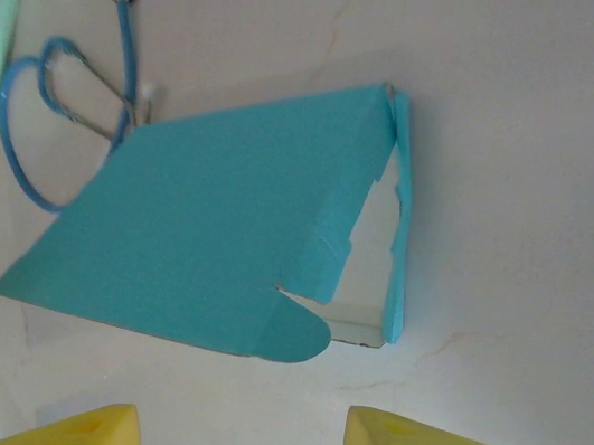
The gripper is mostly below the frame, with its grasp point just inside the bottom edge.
the thin card paper box at (x=219, y=217) from fingertips, gripper axes:
10mm left, 4mm up, 119mm forward
offset to the blue stethoscope at (x=55, y=45), gripper frame:
179mm left, 76mm up, 401mm forward
